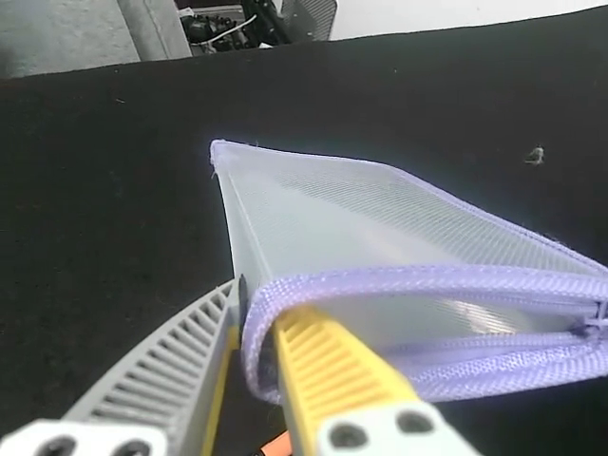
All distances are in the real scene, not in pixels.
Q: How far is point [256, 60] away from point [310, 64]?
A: 4.5 centimetres.
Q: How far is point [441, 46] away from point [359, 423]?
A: 40.0 centimetres.
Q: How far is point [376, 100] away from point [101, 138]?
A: 21.6 centimetres.
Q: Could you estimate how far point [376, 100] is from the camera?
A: 36.1 centimetres.
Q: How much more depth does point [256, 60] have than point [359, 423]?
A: 29.1 centimetres.
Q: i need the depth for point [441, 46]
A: 39.9 centimetres.
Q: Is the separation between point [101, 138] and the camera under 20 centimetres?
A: No.
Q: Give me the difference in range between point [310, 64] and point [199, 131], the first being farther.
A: 5.2 centimetres.
